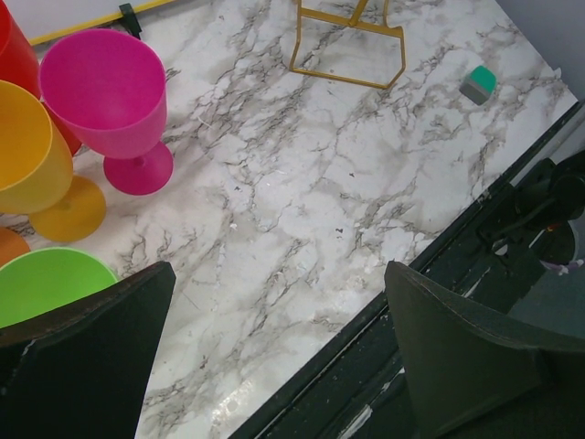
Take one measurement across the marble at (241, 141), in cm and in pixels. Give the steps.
True size ≈ 43.5 cm
Edges: (144, 39), (381, 288)
Size in the image = √((381 − 144)² + (288 − 39)²) = 344 px
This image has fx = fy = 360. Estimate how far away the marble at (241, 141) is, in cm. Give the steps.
Depth = focal length × true size ÷ size in the image = 360 × 43.5 ÷ 344 = 45.5 cm
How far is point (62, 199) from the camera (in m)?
0.38
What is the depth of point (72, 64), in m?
0.27
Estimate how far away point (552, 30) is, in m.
0.63
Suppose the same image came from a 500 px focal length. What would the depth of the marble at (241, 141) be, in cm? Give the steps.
Depth = focal length × true size ÷ size in the image = 500 × 43.5 ÷ 344 = 63.2 cm
